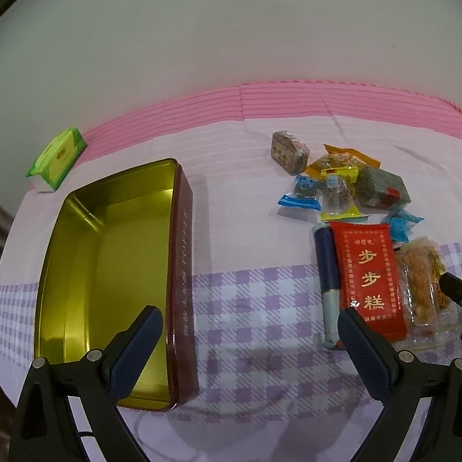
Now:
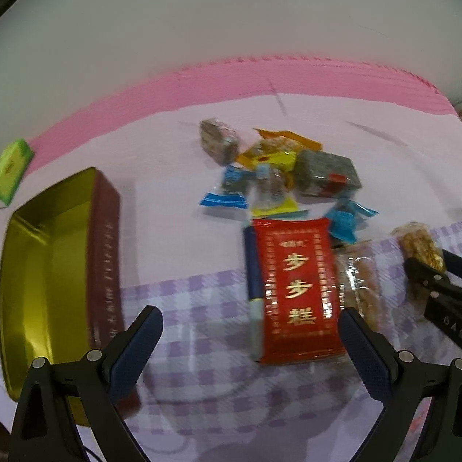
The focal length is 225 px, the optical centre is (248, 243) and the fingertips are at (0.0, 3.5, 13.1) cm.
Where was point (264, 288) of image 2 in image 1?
[340, 279]
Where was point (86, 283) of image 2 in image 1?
[169, 261]
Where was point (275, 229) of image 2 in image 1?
[349, 229]
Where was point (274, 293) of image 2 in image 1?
[351, 282]
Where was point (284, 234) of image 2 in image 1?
[357, 234]
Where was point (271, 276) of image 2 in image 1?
[348, 267]
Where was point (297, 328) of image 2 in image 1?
[371, 313]
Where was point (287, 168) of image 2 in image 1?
[351, 180]
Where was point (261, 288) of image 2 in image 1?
[337, 278]
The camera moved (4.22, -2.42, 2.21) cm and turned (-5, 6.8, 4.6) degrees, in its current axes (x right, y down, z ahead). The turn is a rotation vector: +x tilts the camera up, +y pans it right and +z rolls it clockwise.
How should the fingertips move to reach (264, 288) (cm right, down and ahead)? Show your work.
Same point in image 1: (340, 279)
Lens distortion: too large to triangulate
Estimated depth: about 15.3 cm
Right of the camera = (x - centre x) * depth / focal length = (264 - 248) * 15.3 / 225 = 1.1 cm
Down from the camera = (y - centre y) * depth / focal length = (288 - 243) * 15.3 / 225 = 3.1 cm
Offset = (right, down, depth) - fingertips = (1.1, 3.1, 15.3) - (0.0, 3.5, 13.1) = (1.1, -0.4, 2.2) cm
Between the fingers? no
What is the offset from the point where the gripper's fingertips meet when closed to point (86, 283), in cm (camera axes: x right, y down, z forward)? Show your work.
Same point in image 1: (169, 261)
Lens distortion: too large to triangulate
Estimated depth: about 13.3 cm
Right of the camera: about -12.0 cm
Down from the camera: about 3.0 cm
Offset = (right, down, depth) - fingertips = (-12.0, 3.0, 13.3) - (0.0, 3.5, 13.1) = (-12.0, -0.5, 0.2) cm
Between the fingers? no
